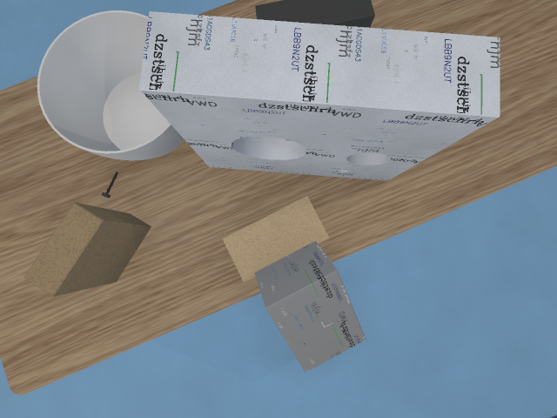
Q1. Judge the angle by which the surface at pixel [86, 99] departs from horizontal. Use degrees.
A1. 73°.

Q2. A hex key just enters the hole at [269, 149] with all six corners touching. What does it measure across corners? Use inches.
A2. 2.1 inches.

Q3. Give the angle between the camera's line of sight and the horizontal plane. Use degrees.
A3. 84°.

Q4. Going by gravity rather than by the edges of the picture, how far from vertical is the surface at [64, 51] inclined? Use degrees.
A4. 5°.

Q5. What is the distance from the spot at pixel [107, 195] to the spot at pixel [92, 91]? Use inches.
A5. 3.6 inches.

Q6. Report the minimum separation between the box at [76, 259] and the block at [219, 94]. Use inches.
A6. 2.9 inches.

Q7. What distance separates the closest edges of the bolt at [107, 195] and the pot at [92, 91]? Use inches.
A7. 0.6 inches.

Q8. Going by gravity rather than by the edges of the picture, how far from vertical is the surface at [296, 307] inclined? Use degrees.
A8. 57°.

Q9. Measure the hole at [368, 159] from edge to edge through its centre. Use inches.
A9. 1.2 inches.

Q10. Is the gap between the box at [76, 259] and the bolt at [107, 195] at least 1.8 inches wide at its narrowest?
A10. No.

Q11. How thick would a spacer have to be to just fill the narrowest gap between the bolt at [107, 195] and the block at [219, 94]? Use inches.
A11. 3.2 inches.

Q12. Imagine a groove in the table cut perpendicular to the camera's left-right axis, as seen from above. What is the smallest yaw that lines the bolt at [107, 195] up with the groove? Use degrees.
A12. 22°.

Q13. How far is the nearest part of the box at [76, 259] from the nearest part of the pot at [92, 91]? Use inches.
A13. 1.5 inches.

